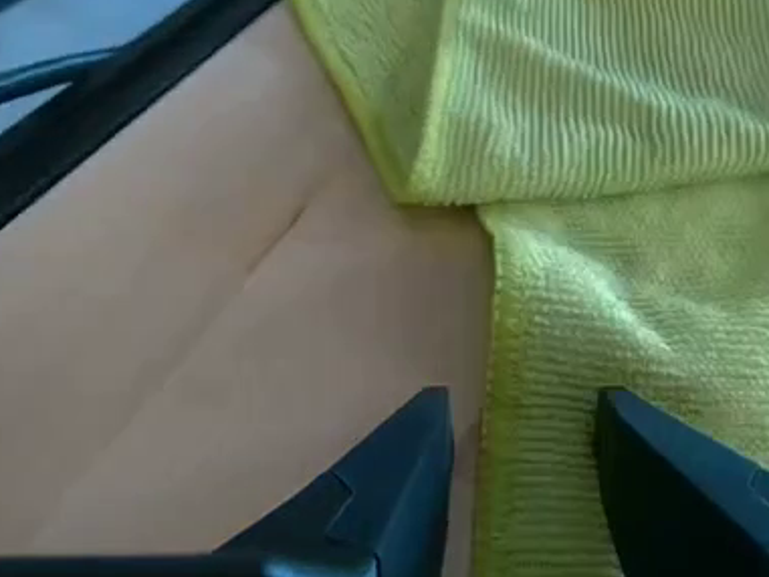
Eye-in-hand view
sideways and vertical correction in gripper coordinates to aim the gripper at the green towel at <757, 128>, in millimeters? 51 millimeters right; 43 millimeters up.
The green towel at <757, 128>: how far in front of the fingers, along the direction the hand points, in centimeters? 4 centimeters.
